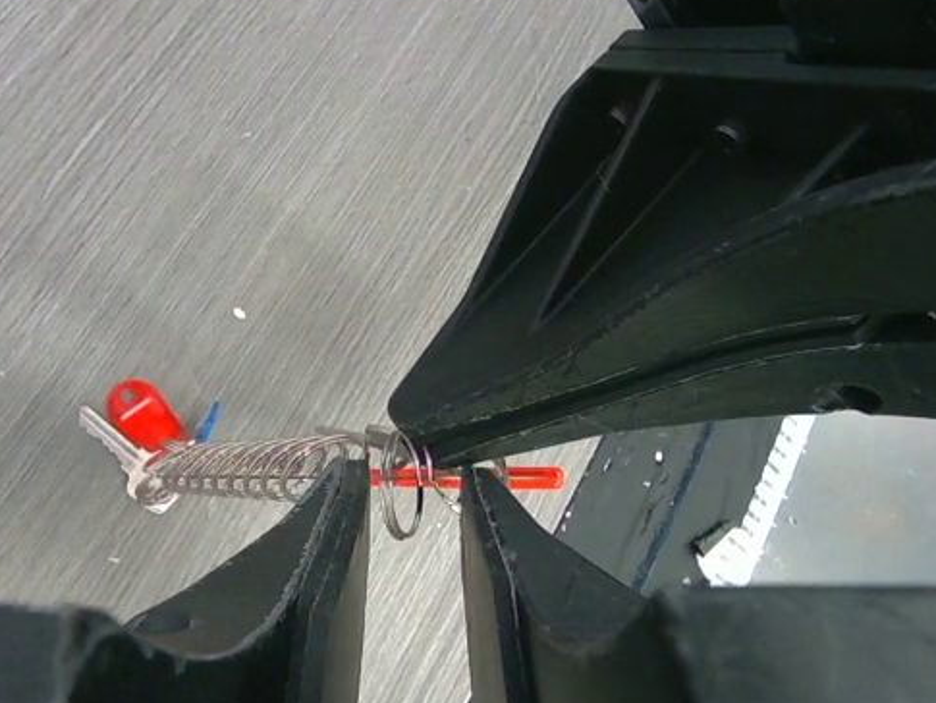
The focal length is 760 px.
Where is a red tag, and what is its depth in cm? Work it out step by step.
Position in the image: (141, 412)
Endpoints: (118, 386), (165, 445)
Size in pixels = sqrt((165 - 118)^2 + (445 - 386)^2) = 75 px
Actual size: about 3.1 cm
Distance from the camera = focal length * actual size / size in pixels = 760 * 3.1 / 75 = 31.4 cm
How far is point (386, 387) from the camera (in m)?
0.357
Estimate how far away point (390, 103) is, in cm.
37.0
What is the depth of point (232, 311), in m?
0.330
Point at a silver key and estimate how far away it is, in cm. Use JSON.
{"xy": [132, 460], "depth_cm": 30.8}
